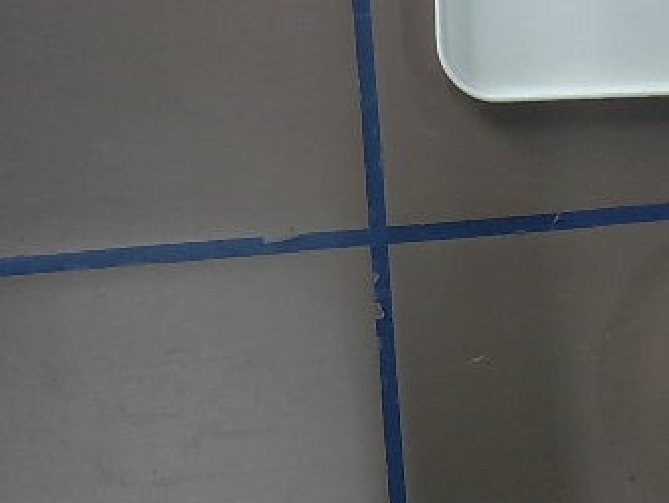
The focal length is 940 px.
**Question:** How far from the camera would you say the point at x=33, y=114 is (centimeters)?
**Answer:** The depth is 51.8 centimeters.

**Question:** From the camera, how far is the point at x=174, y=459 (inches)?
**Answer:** It's about 20.7 inches away.

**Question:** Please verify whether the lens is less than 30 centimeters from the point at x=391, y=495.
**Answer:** no

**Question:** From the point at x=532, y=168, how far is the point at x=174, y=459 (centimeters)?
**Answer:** approx 25.8 centimeters

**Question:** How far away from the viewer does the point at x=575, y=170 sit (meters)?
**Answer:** That's 0.523 meters.

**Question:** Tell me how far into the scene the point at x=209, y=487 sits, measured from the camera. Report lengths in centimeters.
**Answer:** That's 52.6 centimeters.

